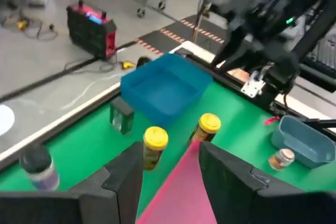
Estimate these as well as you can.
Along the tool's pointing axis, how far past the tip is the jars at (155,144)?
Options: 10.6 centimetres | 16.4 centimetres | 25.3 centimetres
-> 25.3 centimetres
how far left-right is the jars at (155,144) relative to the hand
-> 0.8 centimetres to the left
